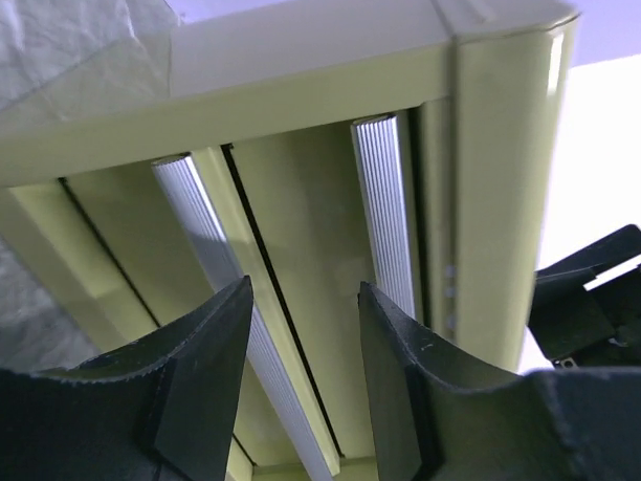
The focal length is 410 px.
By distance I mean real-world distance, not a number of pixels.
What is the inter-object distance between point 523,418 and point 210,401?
0.078 meters

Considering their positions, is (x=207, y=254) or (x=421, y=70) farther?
(x=207, y=254)

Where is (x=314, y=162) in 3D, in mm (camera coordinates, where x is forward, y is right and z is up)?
(133, -2, 25)

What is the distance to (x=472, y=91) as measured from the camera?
10.8 cm

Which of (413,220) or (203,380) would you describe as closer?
(203,380)

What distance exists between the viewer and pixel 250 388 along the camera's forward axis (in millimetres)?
211

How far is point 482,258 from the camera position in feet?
0.485

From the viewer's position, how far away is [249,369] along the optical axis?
19.9cm

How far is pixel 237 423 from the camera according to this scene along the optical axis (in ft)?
0.777

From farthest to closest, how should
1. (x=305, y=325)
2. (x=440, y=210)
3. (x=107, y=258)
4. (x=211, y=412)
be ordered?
(x=305, y=325) > (x=107, y=258) > (x=440, y=210) > (x=211, y=412)

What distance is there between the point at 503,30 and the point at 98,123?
10.9cm

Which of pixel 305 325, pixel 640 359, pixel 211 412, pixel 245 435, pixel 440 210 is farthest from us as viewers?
pixel 640 359

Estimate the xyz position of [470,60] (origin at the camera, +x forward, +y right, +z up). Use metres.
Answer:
(0.103, 0.038, 0.045)

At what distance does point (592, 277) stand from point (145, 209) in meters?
0.299

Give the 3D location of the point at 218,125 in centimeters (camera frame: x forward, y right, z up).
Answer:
(11.4, -2.8, 3.2)

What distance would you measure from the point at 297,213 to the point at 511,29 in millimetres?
83

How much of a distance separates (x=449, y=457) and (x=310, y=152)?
97mm

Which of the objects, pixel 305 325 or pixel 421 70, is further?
pixel 305 325

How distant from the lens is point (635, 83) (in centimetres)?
62.4

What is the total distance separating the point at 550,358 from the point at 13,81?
35.8 centimetres

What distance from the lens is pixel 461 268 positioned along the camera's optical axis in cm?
15.1

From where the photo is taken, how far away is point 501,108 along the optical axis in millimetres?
111

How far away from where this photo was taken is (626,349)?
28.3 centimetres
